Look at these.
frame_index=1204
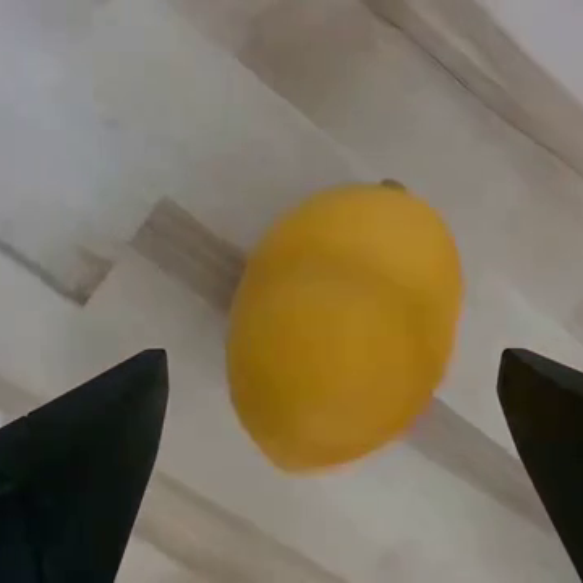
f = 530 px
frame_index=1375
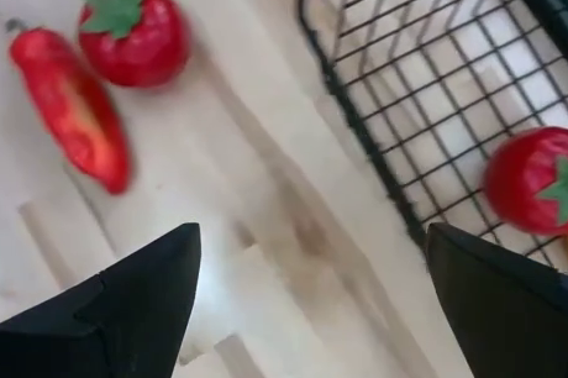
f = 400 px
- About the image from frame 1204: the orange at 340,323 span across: 5.6cm
